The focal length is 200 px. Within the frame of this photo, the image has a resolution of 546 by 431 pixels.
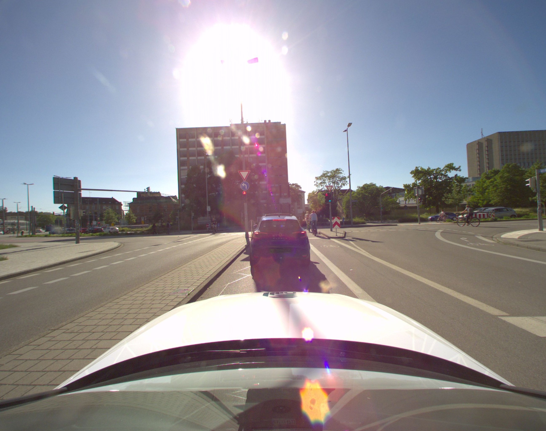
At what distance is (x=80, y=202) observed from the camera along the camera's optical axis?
65.3 ft

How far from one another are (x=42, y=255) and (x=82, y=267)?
7436 mm

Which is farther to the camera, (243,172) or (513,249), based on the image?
(243,172)

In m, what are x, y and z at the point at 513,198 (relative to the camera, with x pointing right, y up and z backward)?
(54.11, 3.62, -46.67)

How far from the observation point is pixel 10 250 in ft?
51.1

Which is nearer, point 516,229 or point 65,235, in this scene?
point 516,229

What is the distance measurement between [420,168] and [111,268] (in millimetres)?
54956

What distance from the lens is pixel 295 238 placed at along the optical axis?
19.0 feet

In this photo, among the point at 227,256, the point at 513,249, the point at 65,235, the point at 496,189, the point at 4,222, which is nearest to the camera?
the point at 227,256

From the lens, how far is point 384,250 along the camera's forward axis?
836 centimetres

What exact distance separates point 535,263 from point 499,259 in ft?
2.43

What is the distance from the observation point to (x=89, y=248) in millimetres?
13809

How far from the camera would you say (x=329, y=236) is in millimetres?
13691

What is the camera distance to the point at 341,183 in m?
70.9

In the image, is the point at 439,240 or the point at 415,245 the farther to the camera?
the point at 439,240

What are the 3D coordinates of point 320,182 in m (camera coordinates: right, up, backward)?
(15.07, 10.66, -69.67)

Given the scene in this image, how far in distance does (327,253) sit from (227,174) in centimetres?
4703

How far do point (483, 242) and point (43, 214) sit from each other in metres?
85.9

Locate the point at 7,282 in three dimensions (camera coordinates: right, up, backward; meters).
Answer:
(-7.75, -1.94, -5.88)

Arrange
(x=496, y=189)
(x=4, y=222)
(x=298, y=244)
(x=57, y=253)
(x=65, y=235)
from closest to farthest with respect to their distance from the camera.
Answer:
(x=298, y=244), (x=57, y=253), (x=65, y=235), (x=496, y=189), (x=4, y=222)

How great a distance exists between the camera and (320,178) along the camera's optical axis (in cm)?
7085

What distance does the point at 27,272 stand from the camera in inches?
276

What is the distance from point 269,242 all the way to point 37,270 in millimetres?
8618
